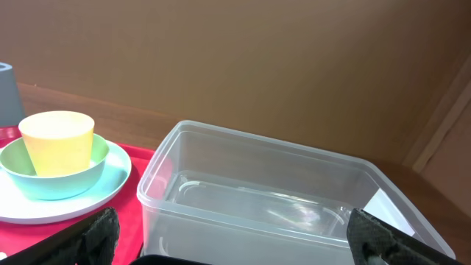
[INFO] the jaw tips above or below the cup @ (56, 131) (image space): below
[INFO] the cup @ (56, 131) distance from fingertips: 28.2cm
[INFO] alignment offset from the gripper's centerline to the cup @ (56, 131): 21.1cm left, 4.5cm down
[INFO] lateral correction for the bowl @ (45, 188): left
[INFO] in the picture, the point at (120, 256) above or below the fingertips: below
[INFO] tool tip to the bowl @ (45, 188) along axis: 14.9cm
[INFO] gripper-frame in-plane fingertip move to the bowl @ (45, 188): 21.9cm left, 10.2cm down
